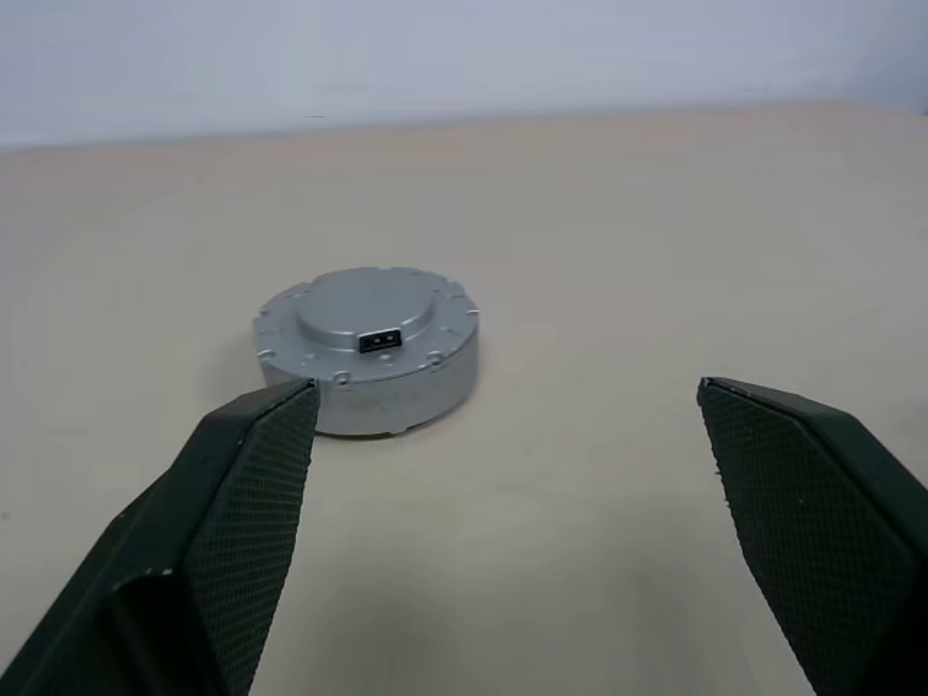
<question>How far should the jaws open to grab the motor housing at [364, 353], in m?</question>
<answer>Something like 0.081 m.</answer>
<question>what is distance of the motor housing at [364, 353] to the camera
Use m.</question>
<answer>Looks like 0.207 m.</answer>
